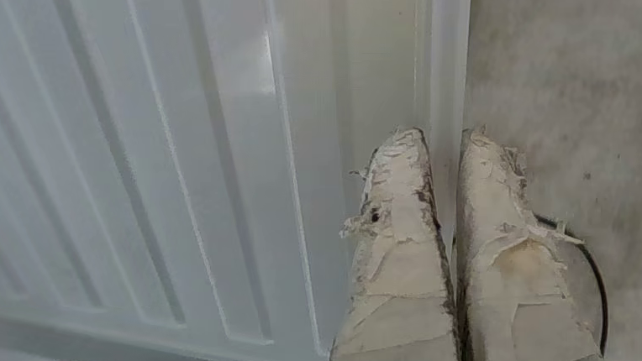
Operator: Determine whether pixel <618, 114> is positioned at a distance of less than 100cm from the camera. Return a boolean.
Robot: true
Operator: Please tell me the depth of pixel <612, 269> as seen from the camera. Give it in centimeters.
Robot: 54.7cm
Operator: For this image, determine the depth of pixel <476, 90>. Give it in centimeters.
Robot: 60.0cm
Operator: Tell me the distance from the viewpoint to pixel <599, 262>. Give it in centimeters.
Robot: 55.0cm
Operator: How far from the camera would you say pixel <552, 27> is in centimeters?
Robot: 58.7cm
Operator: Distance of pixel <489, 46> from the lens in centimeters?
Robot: 60.1cm
